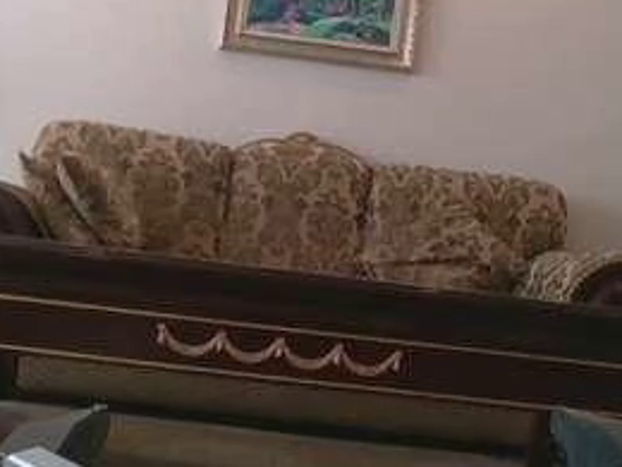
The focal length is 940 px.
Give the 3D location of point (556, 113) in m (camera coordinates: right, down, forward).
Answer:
(1.018, -0.501, 3.923)

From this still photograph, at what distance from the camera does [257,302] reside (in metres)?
1.733

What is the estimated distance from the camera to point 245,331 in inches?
68.39

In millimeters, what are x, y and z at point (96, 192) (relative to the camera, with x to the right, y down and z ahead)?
(-699, -133, 3025)

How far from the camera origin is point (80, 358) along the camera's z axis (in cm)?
171.4

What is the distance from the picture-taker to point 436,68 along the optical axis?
3.900 meters

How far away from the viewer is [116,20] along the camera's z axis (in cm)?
382.4

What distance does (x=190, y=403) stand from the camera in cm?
290.1

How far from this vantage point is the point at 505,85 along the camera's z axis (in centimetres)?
391.5

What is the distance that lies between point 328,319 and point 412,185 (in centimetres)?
189.3

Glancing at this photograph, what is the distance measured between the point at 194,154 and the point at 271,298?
1895mm

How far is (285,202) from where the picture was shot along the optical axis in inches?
139.17

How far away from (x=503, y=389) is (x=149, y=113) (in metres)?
2.429

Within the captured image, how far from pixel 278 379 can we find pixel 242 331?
110 mm

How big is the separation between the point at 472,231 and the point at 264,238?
76.3 centimetres

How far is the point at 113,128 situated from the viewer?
3.556 m

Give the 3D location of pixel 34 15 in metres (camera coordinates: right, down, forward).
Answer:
(-1.142, -0.898, 3.804)

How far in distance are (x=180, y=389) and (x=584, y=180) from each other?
2.028 metres
